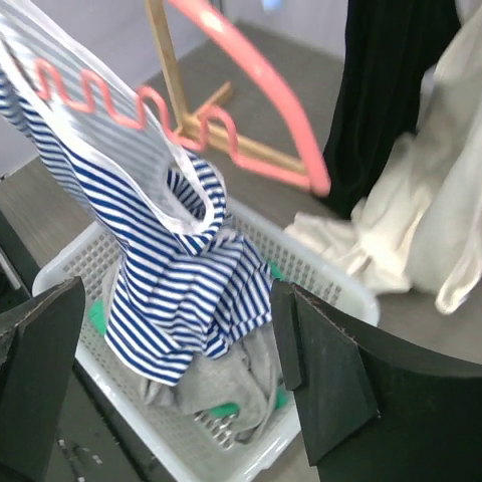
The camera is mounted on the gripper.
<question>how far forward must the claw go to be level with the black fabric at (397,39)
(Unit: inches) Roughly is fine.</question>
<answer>Approx. 10 inches.</answer>
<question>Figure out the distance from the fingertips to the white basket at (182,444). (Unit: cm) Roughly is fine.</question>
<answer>Approx. 30 centimetres.</answer>
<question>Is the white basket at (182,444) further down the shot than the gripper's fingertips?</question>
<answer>Yes.</answer>
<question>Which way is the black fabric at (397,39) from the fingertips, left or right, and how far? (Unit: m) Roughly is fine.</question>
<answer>Right: 0.17 metres.</answer>
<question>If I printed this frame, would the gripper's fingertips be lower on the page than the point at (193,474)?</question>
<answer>No.</answer>
